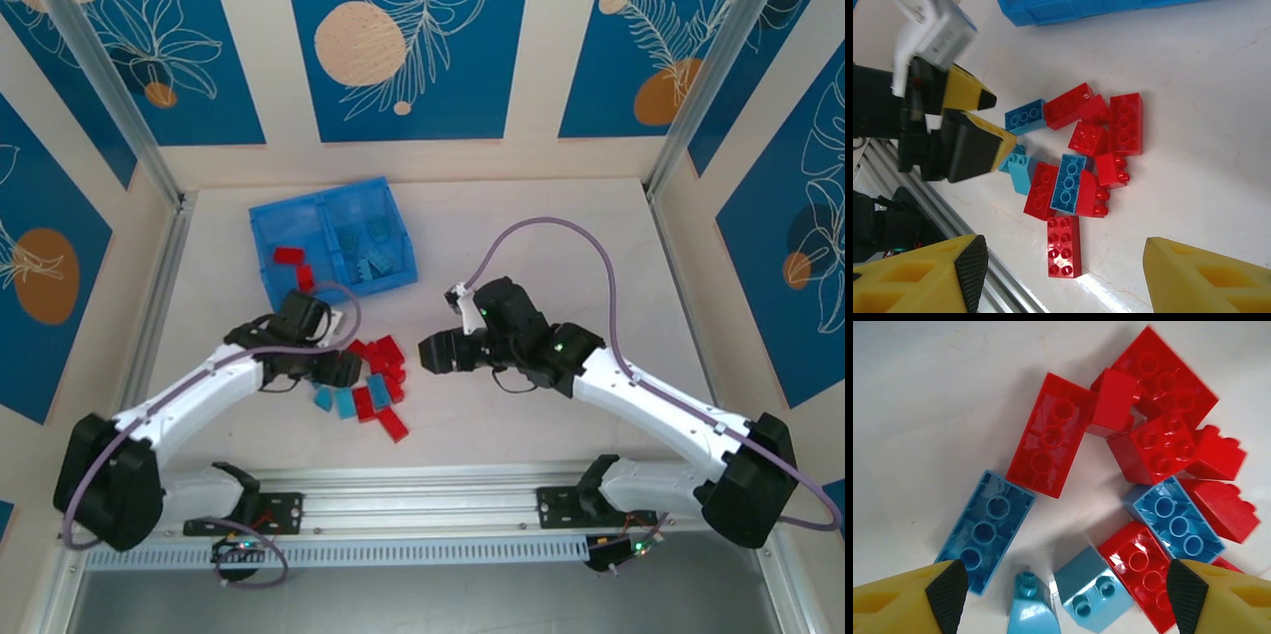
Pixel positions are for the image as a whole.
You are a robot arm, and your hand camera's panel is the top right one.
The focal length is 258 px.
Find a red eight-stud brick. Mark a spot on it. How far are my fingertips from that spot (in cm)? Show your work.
Where the fingertips would meet: pixel (1064, 248), depth ≈ 9.4 cm
Red eight-stud brick: pixel (1063, 246), depth ≈ 27.6 cm
Ahead = object depth − fingertip depth = 27.6 − 9.4 = 18.2 cm
Right of the fingertips ≈ 0.2 cm
Down from the fingertips ≈ 6.4 cm
Straight-line distance = √(ahead² + right² + down²) = √(18.2² + 0.2² + 6.4²) = 19.3 cm
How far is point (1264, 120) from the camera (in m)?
0.225
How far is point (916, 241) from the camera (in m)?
0.410
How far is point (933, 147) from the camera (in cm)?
19.6
